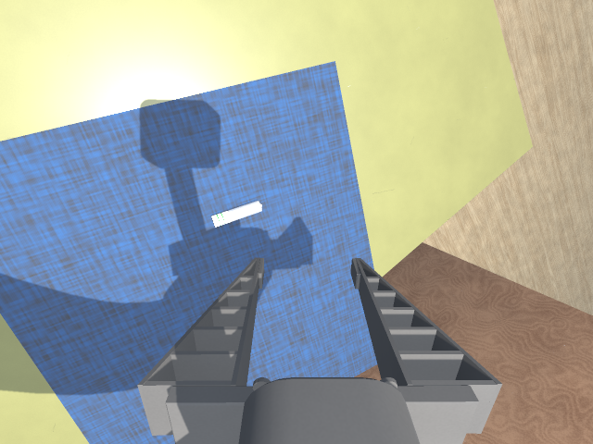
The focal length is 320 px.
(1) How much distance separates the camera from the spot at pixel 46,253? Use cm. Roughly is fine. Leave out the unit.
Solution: 25
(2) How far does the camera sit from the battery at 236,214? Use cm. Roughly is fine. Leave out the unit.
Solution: 28
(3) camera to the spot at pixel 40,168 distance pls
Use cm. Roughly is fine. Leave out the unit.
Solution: 23
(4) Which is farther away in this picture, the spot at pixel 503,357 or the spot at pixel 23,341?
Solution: spot at pixel 503,357
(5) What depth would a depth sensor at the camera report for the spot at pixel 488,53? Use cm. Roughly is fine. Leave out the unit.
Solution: 35
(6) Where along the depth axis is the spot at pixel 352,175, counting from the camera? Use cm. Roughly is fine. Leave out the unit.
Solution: 33
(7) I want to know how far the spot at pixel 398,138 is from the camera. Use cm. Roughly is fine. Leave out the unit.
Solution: 34
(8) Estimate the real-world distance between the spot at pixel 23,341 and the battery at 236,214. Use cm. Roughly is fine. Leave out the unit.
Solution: 20
